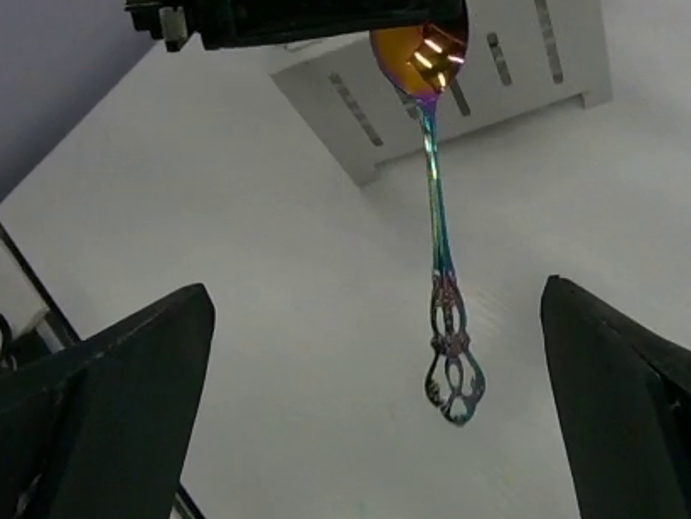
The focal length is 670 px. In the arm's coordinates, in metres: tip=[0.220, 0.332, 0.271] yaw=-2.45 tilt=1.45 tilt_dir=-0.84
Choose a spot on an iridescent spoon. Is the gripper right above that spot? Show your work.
Iridescent spoon: at (420, 58)
Where the gripper would land: (555, 487)
Offset right in the picture ≈ 0.003 m
Offset up in the picture ≈ 0.104 m
Picture right, in the arm's axes = (cos(yaw), sin(yaw)) = (cos(-2.45), sin(-2.45)) = (-0.770, -0.638)
Picture up, in the arm's axes = (-sin(yaw), cos(yaw)) = (0.638, -0.770)
Move = offset right × picture right + offset up × picture up = 0.003 × (-0.770, -0.638) + 0.104 × (0.638, -0.770) = (0.064, -0.082) m
Goal = tip + move = (0.220, 0.332) + (0.064, -0.082) = (0.284, 0.250) m
Length of the move = √(0.064² + (-0.082)²) = 0.104 m
Lined up (within 0.02 m)? 0.104 ≥ 0.02, so no
